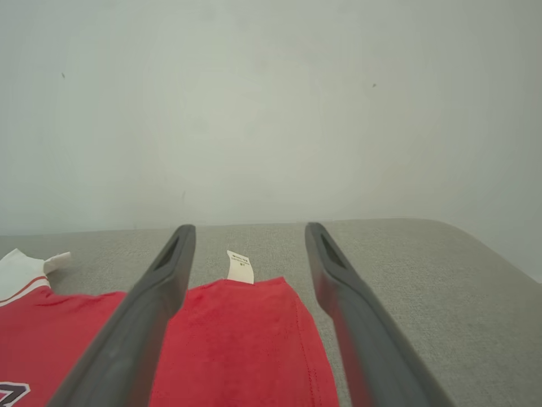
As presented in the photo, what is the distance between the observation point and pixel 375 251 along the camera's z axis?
36.2 centimetres

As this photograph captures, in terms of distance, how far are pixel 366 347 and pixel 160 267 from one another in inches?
2.55

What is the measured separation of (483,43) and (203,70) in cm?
50.2

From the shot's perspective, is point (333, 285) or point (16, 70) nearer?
point (333, 285)

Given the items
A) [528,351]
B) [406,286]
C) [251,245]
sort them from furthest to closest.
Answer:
1. [251,245]
2. [406,286]
3. [528,351]

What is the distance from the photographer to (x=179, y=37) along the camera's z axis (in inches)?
19.32

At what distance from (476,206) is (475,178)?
65 millimetres

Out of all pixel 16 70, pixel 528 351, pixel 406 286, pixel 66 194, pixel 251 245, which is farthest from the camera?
pixel 66 194

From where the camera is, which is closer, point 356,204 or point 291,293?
point 291,293

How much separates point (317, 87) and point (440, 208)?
37.4cm

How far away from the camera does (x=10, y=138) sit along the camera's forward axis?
53.8 cm

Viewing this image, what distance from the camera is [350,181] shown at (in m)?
0.59

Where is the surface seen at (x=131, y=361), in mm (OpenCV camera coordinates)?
(-31, 36, 58)

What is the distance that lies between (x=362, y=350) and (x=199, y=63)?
54.8cm

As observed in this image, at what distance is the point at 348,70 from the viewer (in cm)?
52.0

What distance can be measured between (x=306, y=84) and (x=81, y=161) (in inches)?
18.79

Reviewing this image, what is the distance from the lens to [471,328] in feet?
0.79

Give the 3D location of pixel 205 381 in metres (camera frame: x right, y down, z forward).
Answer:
(-0.047, 0.127, 0.185)

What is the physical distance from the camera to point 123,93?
0.52 metres

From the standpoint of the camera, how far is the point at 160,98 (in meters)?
0.52

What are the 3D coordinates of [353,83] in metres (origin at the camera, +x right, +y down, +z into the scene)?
(0.152, -0.219, 0.527)

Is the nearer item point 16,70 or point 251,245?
point 251,245

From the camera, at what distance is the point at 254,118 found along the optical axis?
543mm
